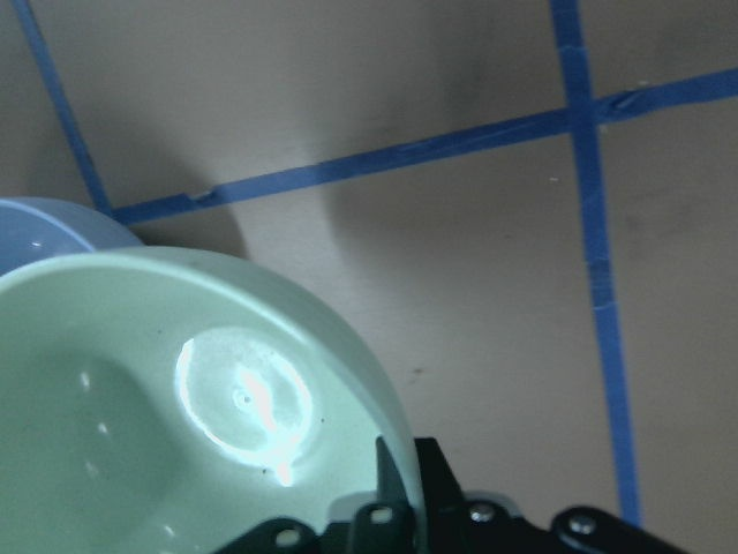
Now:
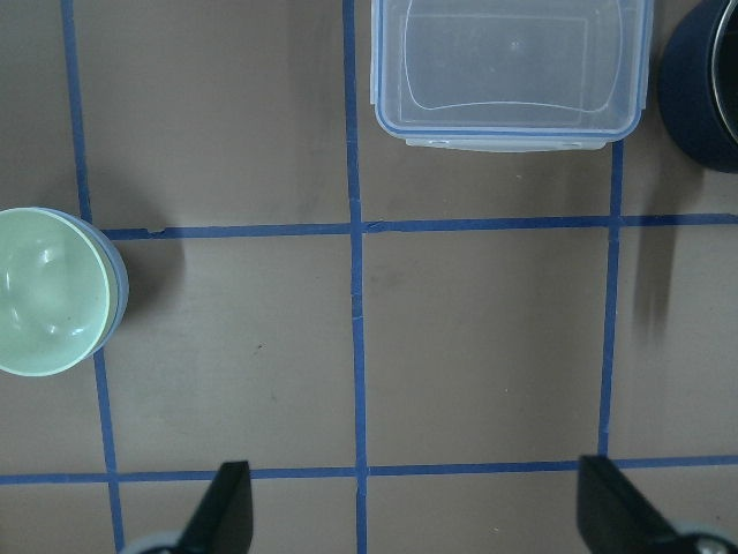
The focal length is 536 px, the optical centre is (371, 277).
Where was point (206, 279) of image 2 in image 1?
[301, 267]
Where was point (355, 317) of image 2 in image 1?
[597, 307]
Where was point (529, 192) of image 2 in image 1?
out of view
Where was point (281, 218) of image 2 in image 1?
[415, 127]
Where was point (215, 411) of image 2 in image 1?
hidden
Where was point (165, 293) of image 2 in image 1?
hidden
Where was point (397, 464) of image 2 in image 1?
out of view
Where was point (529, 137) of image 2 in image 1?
out of view
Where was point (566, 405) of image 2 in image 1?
out of view
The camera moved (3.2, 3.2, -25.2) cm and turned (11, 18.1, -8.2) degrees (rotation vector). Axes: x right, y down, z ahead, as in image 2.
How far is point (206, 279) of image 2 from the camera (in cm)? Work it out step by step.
In image 1: (301, 267)
Lens distortion: small
Corrected for the turn = (301, 267) rotated by (-11, -18.1, 8.2) degrees = (107, 351)
Parallax in x = 107 - 206 = -99 px
Pixels from centre = 107 - 371 = -264 px
Depth = (focal length * move right - pixels from centre * move ahead) / parallax = (536 * 3.2 - (-264) * (-25.2)) / (-99) = (1715.2 - 6652.8) / (-99) = -4937.6 / (-99) = 49.9 cm
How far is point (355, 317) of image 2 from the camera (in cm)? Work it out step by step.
In image 1: (597, 307)
Lens distortion: small
Corrected for the turn = (597, 307) rotated by (-11, -18.1, 8.2) degrees = (407, 426)
Parallax in y = 426 - 317 = 109 px
Pixels from centre = 426 - 277 = 149 px
Depth = (focal length * move down - pixels from centre * move ahead) / parallax = (536 * 3.2 - 149 * (-25.2)) / 109 = (1715.2 - (-3754.8)) / 109 = 5470 / 109 = 50.2 cm
